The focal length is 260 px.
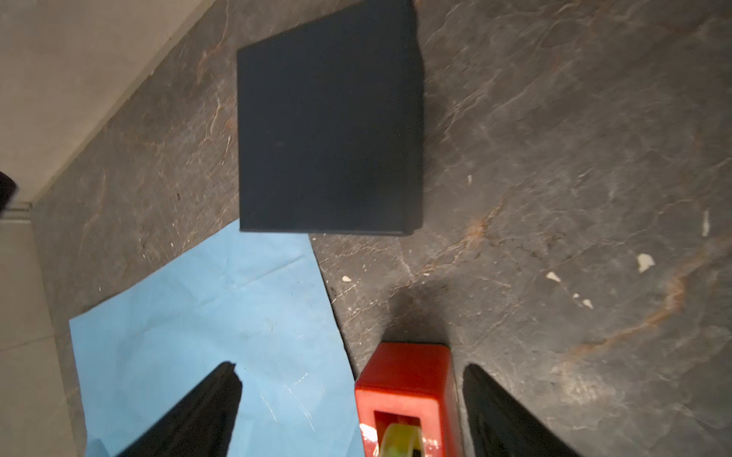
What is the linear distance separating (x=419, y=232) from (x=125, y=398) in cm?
54.4

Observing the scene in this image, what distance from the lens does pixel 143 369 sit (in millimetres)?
397

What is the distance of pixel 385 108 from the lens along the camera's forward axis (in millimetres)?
148

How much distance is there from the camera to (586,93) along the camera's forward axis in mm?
171

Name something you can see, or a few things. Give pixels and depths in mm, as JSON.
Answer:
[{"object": "red tape dispenser", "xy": [408, 380], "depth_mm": 170}, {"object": "gift box", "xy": [329, 118], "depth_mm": 163}, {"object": "wrapping paper", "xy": [205, 328], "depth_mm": 334}]

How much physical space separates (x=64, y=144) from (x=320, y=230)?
615 mm

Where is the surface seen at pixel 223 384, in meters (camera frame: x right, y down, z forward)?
(-0.043, 0.048, 0.085)

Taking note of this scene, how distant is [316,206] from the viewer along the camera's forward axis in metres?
0.17

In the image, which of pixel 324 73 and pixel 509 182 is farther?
pixel 509 182

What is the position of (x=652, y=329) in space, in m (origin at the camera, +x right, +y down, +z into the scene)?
(0.189, 0.060, 0.163)

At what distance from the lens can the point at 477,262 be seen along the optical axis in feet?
0.66

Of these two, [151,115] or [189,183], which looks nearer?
[189,183]

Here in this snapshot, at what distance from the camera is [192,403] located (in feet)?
0.24

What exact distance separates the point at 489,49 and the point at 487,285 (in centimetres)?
16.8

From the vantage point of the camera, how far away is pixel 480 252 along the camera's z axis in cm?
20.0

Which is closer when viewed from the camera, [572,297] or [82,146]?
[572,297]

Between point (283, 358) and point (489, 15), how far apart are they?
13.67 inches

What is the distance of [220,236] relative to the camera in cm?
31.5
